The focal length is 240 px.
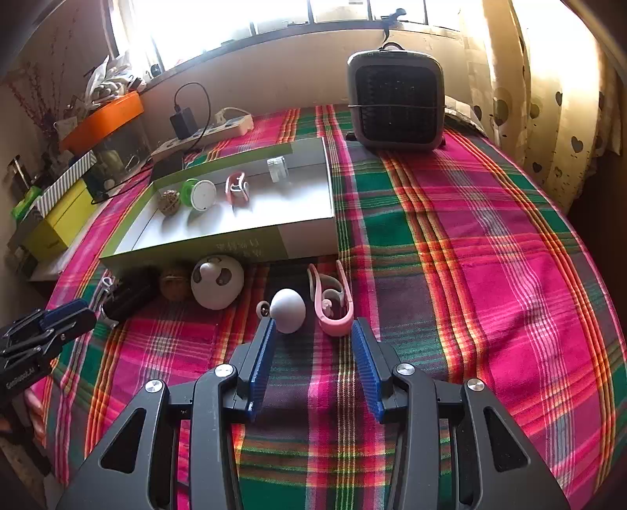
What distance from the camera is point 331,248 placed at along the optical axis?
172 millimetres

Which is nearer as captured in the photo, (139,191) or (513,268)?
(513,268)

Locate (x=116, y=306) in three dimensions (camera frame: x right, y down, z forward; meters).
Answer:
(-0.169, 0.038, 0.157)

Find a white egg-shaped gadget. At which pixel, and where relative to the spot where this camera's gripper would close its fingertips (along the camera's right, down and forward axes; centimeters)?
[288, 310], offset (-1.4, -1.0, 0.3)

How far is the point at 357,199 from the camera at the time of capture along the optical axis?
0.709 feet

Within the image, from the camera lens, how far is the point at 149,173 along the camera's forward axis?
41.5 centimetres

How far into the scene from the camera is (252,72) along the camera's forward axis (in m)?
0.440

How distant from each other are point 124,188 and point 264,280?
1.614 ft

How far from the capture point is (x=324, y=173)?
251 mm

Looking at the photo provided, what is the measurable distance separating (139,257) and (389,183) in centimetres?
25.2

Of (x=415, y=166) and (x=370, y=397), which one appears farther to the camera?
(x=415, y=166)

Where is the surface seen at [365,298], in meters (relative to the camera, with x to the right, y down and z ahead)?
(0.034, 0.023, 0.151)

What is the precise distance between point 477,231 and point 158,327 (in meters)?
0.274

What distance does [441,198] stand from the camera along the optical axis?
0.200 meters

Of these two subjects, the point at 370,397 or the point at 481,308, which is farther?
the point at 481,308

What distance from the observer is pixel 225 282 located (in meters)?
0.156

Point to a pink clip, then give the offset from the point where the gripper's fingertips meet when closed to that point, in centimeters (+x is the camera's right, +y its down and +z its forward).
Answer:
(333,302), offset (1.2, -1.3, 1.3)

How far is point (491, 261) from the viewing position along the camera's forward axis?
148mm

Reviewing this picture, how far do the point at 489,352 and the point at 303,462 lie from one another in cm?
12.1
